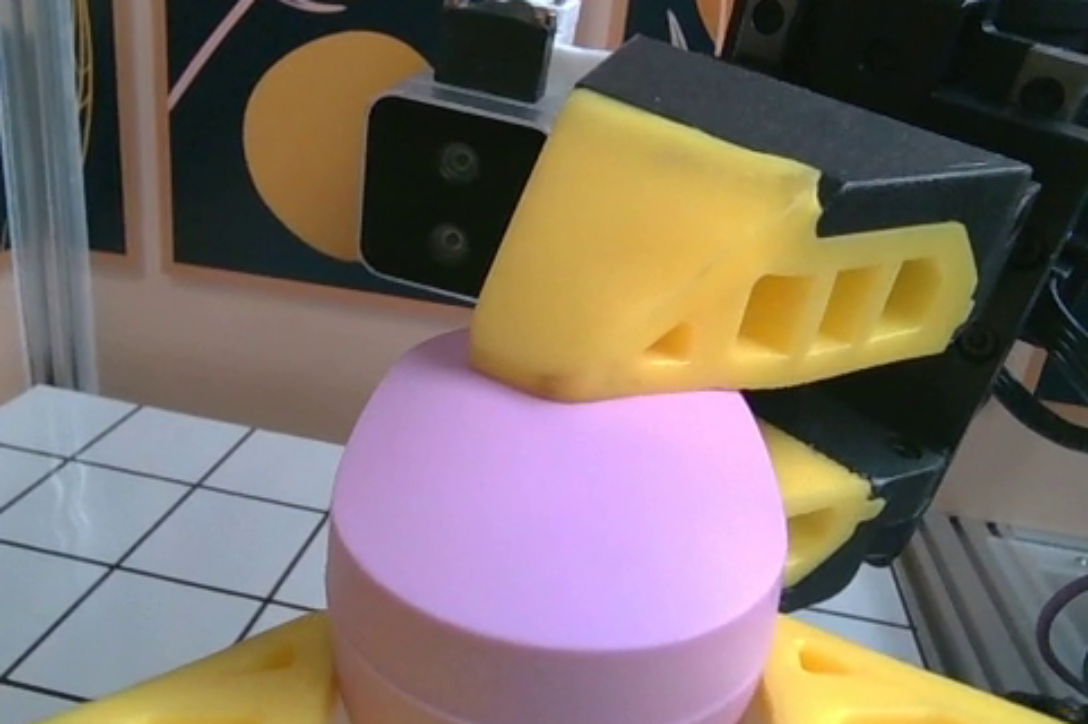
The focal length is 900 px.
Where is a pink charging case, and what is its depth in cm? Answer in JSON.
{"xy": [557, 571], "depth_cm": 6.6}
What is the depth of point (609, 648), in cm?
6.1
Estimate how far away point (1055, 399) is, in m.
0.678
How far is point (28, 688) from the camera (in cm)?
45.2
